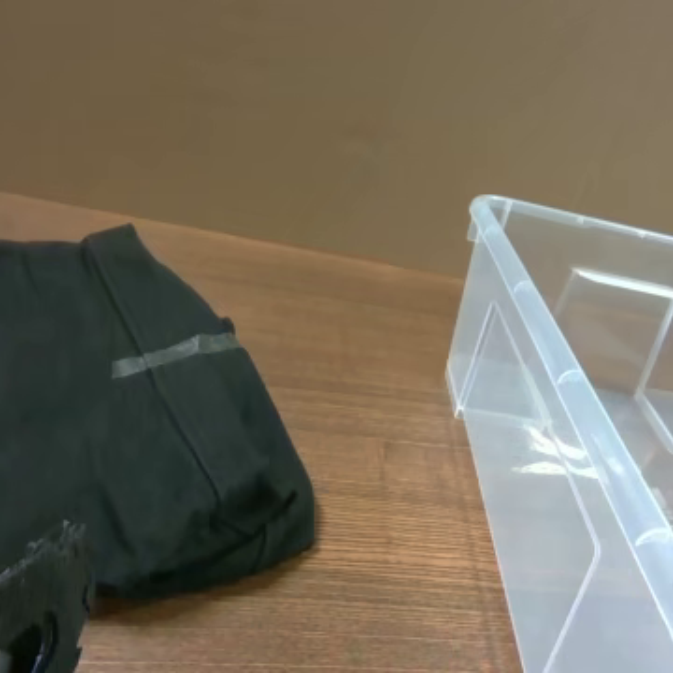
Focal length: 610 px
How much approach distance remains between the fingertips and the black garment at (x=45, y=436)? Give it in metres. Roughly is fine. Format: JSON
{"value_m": 0.16}

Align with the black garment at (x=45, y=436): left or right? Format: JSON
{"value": "left"}

